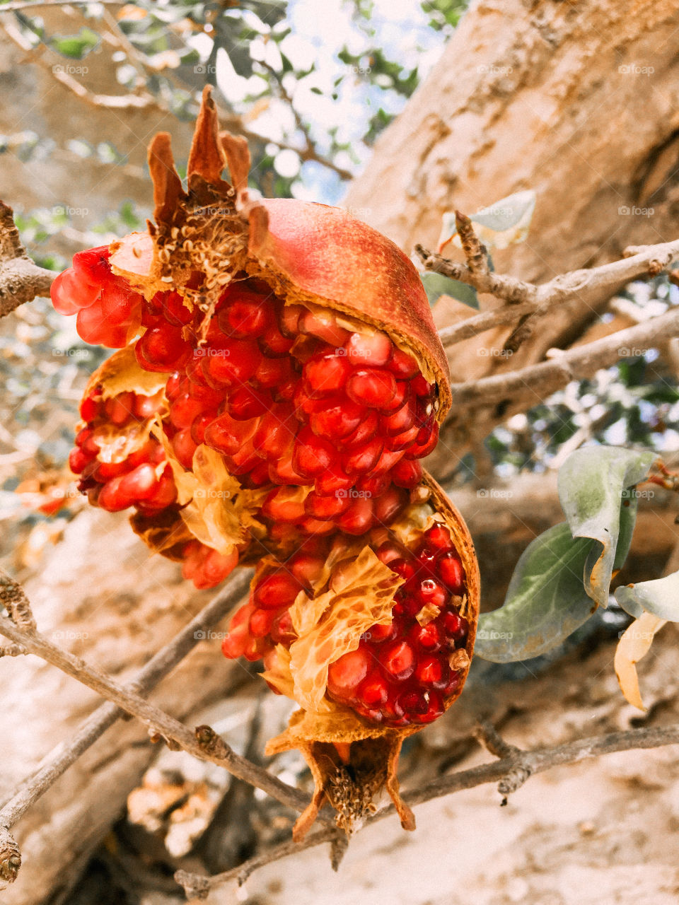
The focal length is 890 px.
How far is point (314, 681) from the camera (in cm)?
19.0
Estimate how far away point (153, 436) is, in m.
0.219
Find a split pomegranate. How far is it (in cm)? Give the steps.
Position in the image: (286, 448)
Edge pixels: (167, 138), (411, 823)
Size in pixels = sqrt((411 - 167)^2 + (823 - 138)^2) = 727 px
Real size: about 15.5 cm
Distance from the camera = focal length * real size / size in pixels = 890 * 15.5 / 727 = 19.0 cm
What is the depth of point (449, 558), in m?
0.195
